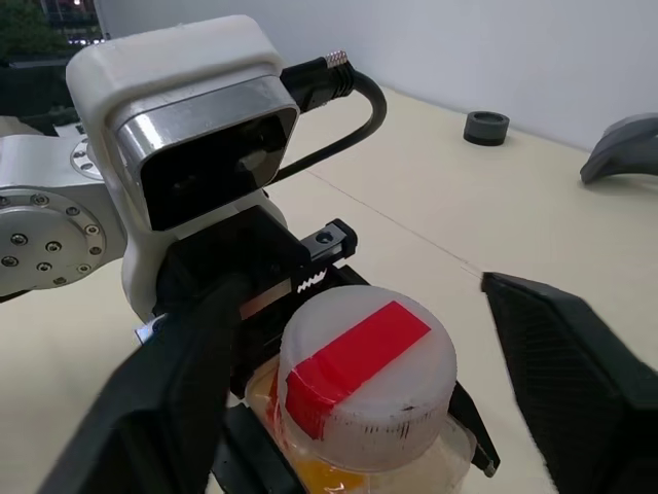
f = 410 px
Is point x=156, y=270 more than 30 cm from where the picture was taken?
A. Yes B. No

B. No

Give me the range from the camera to point x=218, y=232.
A. 12.9 cm B. 3.0 cm C. 26.6 cm D. 6.2 cm

A. 12.9 cm

I'm wondering how far point x=315, y=394 is from point x=156, y=270.
A. 10.6 cm B. 5.1 cm C. 7.4 cm

C. 7.4 cm

Does point x=262, y=284 or point x=259, y=67 sit farther from the camera?
A. point x=259, y=67 B. point x=262, y=284

B. point x=262, y=284

what depth is point x=315, y=394 at
A. 8.5 cm B. 4.3 cm C. 16.8 cm

A. 8.5 cm

